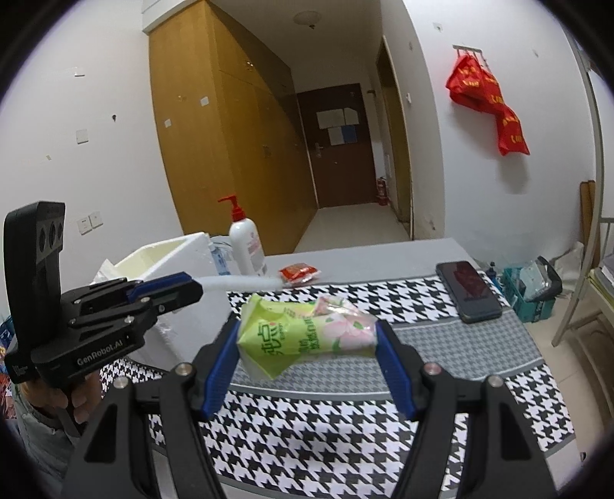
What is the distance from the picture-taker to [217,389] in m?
0.075

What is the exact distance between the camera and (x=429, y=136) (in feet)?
3.725

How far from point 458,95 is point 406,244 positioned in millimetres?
981

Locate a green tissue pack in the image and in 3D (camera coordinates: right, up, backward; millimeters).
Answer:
(302, 338), at (-2, -34, -99)

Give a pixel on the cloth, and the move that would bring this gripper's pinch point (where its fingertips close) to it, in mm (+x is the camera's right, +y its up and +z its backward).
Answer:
(345,441), offset (36, -142, -52)

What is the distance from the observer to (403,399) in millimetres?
68

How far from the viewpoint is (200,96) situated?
1.167m

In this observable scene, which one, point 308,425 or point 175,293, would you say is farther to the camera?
point 308,425

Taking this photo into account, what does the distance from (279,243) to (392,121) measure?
1.862 metres

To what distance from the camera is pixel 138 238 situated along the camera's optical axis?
1244 mm

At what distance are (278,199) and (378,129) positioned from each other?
2.254m

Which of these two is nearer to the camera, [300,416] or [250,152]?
[300,416]

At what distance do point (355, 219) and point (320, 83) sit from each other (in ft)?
7.630

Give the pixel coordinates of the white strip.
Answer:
(245, 284)

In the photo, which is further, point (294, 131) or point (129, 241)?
point (294, 131)

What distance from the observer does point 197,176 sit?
1.449 meters

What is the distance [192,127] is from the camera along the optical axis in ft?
4.193

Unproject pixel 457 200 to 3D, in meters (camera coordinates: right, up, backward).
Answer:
(0.845, 0.340, -1.101)

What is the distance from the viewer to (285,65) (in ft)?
8.731

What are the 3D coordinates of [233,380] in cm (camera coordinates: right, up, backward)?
(-10.0, -16.1, -27.7)
